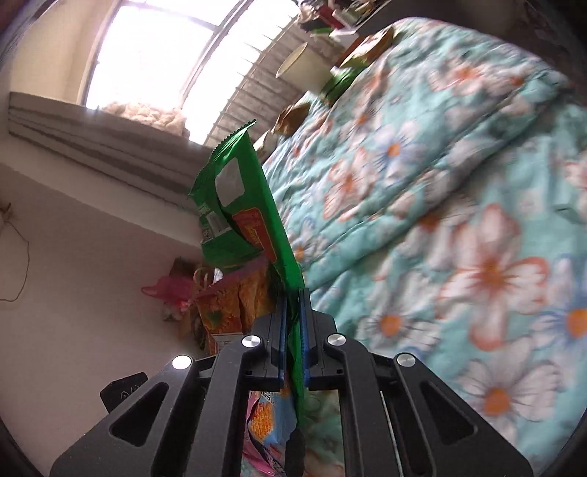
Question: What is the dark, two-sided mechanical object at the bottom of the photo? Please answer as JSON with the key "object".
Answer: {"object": "gripper"}

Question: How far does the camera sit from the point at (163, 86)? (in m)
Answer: Around 1.61 m.

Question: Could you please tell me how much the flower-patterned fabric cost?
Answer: I can't tell from the photo how much the flower-patterned fabric cost.

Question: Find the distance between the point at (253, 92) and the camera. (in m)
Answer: Around 1.86 m.

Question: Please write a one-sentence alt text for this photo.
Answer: A black gripper holds a shiny green item beside a bed-like surface with floral fabric, near a bright window.

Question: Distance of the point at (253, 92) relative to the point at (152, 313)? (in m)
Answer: Around 2.19 m.

